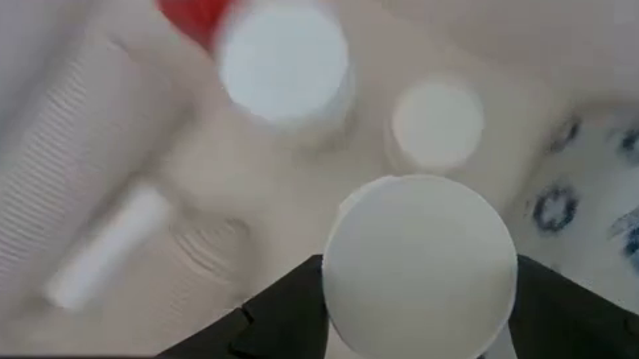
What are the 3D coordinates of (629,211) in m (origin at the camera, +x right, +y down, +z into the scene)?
(0.126, 0.013, 0.161)

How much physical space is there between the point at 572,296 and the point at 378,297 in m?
0.042

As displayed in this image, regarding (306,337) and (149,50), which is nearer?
(306,337)

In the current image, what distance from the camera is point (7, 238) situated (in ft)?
0.663

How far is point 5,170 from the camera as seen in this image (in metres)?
0.208

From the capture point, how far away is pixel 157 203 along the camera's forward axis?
22.0 centimetres

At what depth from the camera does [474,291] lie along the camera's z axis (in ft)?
0.317

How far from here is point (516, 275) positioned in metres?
0.089

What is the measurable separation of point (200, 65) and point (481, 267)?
7.45 inches

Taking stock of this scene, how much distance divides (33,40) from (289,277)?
186 millimetres

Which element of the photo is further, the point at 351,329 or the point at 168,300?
the point at 168,300

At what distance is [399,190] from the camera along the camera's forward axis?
101mm

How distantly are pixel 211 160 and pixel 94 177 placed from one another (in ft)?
0.179

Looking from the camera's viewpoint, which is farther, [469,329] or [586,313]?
[469,329]

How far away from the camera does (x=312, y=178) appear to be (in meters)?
0.242

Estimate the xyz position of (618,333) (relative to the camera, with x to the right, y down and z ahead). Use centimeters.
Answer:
(4.6, 2.3, 5.9)

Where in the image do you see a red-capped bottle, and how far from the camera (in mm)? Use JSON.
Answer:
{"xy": [206, 0], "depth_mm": 164}

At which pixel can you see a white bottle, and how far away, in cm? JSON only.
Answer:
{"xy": [419, 275], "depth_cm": 9.9}

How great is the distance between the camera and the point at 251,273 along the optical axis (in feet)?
0.741
